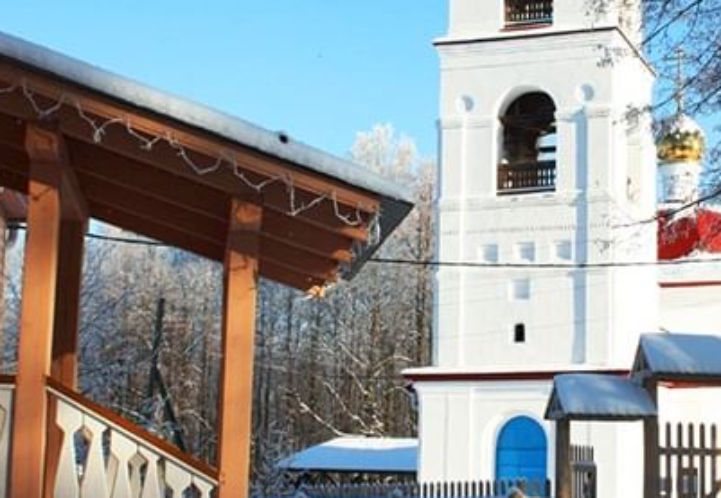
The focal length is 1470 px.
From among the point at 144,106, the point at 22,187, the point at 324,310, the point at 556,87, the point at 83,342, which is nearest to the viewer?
the point at 144,106

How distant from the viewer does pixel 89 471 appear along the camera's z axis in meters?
7.41

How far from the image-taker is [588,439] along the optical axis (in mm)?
30260

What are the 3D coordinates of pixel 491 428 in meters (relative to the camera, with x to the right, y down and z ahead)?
(2.96, 4.06, 33.10)

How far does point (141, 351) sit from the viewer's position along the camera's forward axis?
5772 cm

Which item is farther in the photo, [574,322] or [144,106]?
[574,322]

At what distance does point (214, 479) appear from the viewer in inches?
297

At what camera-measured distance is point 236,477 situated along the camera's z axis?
24.7 feet

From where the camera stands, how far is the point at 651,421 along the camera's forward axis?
17.9 meters

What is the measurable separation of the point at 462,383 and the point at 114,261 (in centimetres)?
3350

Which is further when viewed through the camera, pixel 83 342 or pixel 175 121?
pixel 83 342

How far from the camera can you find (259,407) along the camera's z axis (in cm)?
5776

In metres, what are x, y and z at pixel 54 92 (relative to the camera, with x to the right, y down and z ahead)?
(-1.48, -0.76, 7.27)

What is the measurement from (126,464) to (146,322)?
53.0 m

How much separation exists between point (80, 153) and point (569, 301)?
26.4 m

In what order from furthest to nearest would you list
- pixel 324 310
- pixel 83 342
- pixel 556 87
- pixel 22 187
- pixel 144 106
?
pixel 324 310 → pixel 83 342 → pixel 556 87 → pixel 22 187 → pixel 144 106

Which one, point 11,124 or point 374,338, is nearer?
point 11,124

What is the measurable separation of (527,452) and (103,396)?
919 inches

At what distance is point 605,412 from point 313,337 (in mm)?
41284

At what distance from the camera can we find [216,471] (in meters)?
7.54

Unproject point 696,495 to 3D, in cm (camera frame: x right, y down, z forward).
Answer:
(430, 316, 1860)

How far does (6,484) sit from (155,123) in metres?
1.92

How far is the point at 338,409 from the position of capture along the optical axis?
56211 millimetres
